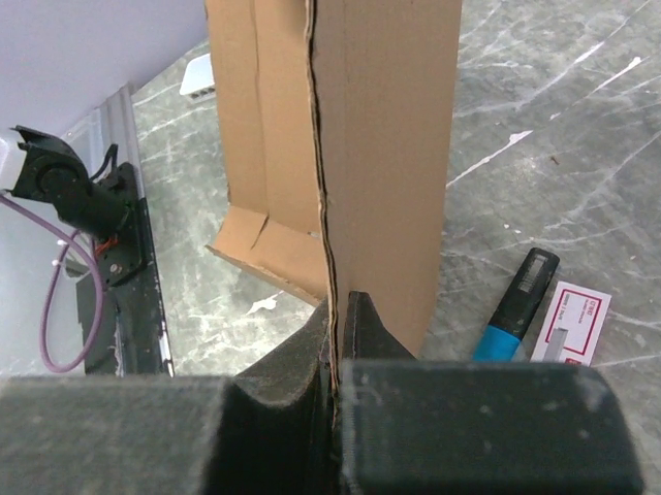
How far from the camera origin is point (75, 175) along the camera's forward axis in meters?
0.537

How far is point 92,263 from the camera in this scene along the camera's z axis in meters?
0.601

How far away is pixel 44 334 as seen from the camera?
0.611m

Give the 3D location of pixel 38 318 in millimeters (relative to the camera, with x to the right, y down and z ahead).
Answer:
(-392, 95, 634)

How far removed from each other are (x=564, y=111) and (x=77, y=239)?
2.107ft

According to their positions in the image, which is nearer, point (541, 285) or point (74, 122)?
point (541, 285)

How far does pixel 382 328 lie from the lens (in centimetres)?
10.5

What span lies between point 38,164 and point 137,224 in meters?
0.131

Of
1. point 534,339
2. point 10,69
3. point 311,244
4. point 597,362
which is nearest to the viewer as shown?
point 597,362

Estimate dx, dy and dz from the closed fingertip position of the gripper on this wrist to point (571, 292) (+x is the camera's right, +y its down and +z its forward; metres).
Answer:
(0.170, 0.015, 0.165)

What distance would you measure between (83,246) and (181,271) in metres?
0.202

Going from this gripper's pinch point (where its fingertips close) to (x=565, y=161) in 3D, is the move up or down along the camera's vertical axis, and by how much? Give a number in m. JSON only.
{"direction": "up", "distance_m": 0.093}

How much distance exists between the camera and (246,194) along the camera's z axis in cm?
45.8

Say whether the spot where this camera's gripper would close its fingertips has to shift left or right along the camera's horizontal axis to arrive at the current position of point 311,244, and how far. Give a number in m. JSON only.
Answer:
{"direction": "left", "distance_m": 0.025}

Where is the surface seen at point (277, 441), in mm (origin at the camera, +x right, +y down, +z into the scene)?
(-6, 21, 50)

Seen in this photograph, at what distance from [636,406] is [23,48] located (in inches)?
34.75

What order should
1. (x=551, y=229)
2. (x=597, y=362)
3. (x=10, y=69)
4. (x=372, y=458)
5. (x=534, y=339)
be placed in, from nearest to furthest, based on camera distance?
(x=372, y=458)
(x=597, y=362)
(x=534, y=339)
(x=551, y=229)
(x=10, y=69)

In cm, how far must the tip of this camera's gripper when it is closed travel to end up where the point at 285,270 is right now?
30.0

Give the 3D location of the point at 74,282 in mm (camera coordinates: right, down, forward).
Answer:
(-341, 46, 628)

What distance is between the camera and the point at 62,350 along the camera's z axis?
0.582 m

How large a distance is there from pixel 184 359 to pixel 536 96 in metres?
0.443

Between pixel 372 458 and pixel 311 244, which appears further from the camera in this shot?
pixel 311 244

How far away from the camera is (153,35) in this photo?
0.742 metres

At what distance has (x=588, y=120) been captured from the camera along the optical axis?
1.233 feet

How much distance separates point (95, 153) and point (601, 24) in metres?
0.721

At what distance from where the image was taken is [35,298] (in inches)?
25.81

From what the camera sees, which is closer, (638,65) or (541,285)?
(541,285)
